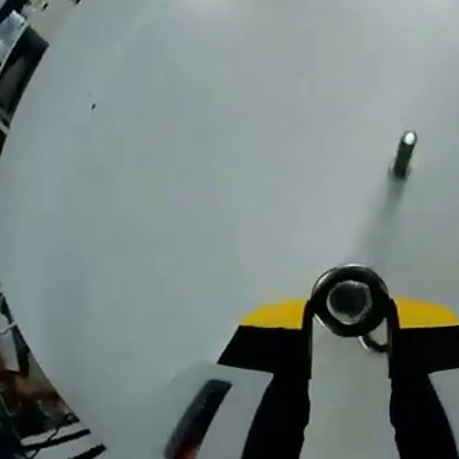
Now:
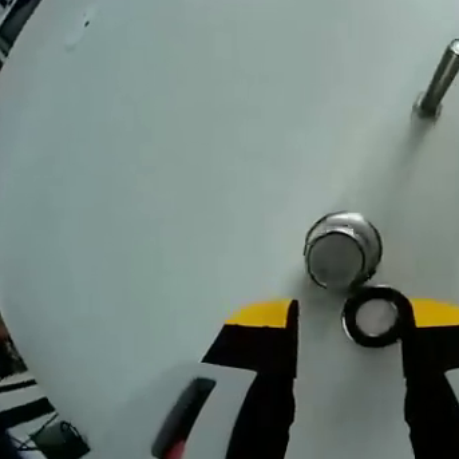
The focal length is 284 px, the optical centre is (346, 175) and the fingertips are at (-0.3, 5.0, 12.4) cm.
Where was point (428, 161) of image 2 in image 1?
[406, 214]
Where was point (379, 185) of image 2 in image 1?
[368, 239]
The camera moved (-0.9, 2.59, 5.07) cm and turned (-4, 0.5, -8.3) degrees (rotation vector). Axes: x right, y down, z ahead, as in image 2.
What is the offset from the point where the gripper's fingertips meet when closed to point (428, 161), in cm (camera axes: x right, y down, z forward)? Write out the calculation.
In image 1: (406, 214)
Lens distortion: small
Corrected for the turn = (406, 214) rotated by (4, -0.5, 8.3) degrees = (398, 202)
Shift in y = 202 - 161 = 41 px
Pixels from centre = 202 - 175 = 27 px
Depth = (focal length * move down - pixels from centre * move ahead) / shift = (284 * 2.59 - 27 * 5.07) / 41 = (735.56 - 136.89) / 41 = 598.67 / 41 = 14.6 cm
Right of the camera = (x - centre x) * depth / focal length = (428 - 346) * 14.6 / 284 = 4.2 cm
Down from the camera = (y - centre y) * depth / focal length = (161 - 175) * 14.6 / 284 = -0.7 cm
Offset = (right, down, depth) - fingertips = (4.2, -0.7, 14.6) - (-0.3, 5.0, 12.4) = (4.5, -5.7, 2.2) cm
Would closing now pinch that exact spot? no
